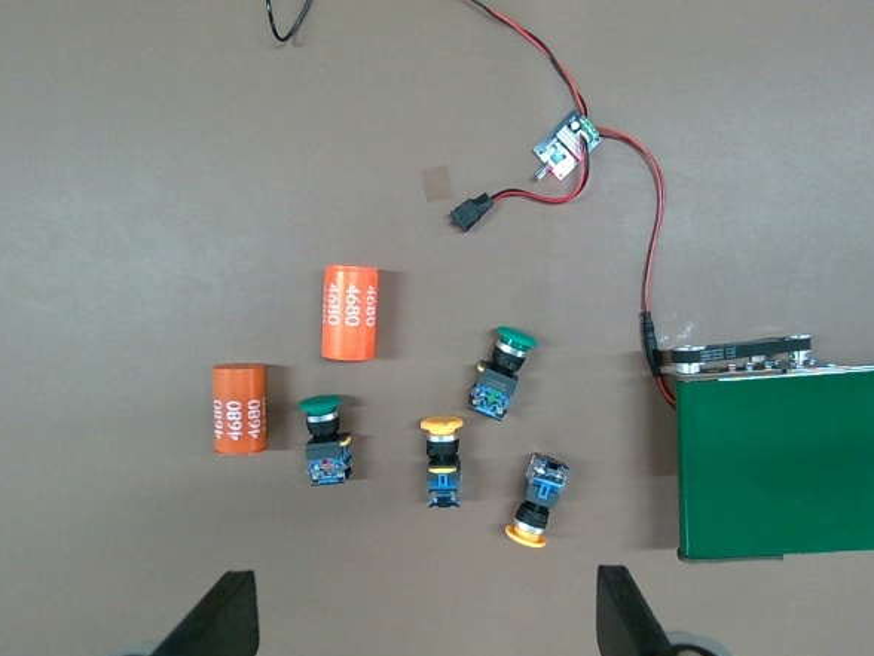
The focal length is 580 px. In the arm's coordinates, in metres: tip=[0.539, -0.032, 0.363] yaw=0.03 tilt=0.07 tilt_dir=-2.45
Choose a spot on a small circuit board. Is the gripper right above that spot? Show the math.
Small circuit board: pixel (559, 152)
Going straight down, the gripper lands at: (478, 381)
Gap right in the picture ≈ 0.074 m
Gap up in the picture ≈ 0.197 m
Picture right, in the arm's axes = (cos(yaw), sin(yaw)) = (cos(0.03), sin(0.03)) = (1.000, 0.030)
Picture up, in the arm's axes = (-sin(yaw), cos(yaw)) = (-0.030, 1.000)
Move = gap right × picture right + gap up × picture up = 0.074 × (1.000, 0.030) + 0.197 × (-0.030, 1.000) = (0.068, 0.199) m
Target = tip + move = (0.539, -0.032) + (0.068, 0.199) = (0.607, 0.167) m
Distance to move = √(0.068² + 0.199²) = 0.210 m
Lined up (within 0.02 m)? 0.210 ≥ 0.02, so no
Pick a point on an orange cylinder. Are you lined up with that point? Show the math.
Orange cylinder: pixel (240, 387)
Going straight down, the gripper lands at: (478, 381)
Gap right in the picture ≈ -0.210 m
Gap up in the picture ≈ 0.000 m
Picture right, in the arm's axes = (cos(yaw), sin(yaw)) = (cos(0.03), sin(0.03)) = (1.000, 0.030)
Picture up, in the arm's axes = (-sin(yaw), cos(yaw)) = (-0.030, 1.000)
Move = gap right × picture right + gap up × picture up = -0.210 × (1.000, 0.030) + 0.000 × (-0.030, 1.000) = (-0.210, -0.006) m
Target = tip + move = (0.539, -0.032) + (-0.210, -0.006) = (0.329, -0.038) m
Distance to move = √((-0.210)² + (-0.006)²) = 0.210 m
Lined up (within 0.02 m)? 0.210 ≥ 0.02, so no
